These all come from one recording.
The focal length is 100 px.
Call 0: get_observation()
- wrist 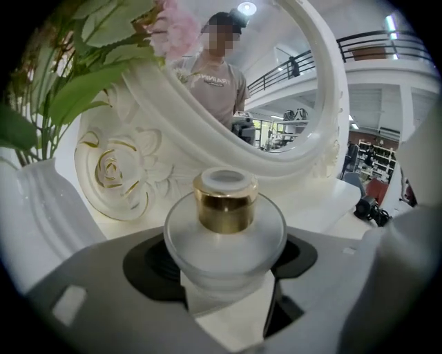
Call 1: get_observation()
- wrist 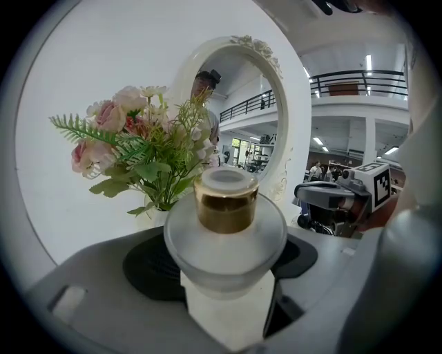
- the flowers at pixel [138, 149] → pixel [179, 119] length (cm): 6.2
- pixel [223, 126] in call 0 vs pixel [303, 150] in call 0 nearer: pixel [223, 126] in call 0
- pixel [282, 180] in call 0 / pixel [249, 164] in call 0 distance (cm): 9.1
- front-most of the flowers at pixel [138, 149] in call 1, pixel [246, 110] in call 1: flowers at pixel [138, 149] in call 1
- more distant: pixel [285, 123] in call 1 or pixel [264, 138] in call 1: pixel [264, 138] in call 1
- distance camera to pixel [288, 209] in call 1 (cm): 50.1
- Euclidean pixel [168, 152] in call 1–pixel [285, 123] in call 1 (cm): 54.9
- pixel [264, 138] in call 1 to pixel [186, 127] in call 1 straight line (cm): 455.2
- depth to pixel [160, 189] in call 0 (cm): 12.2
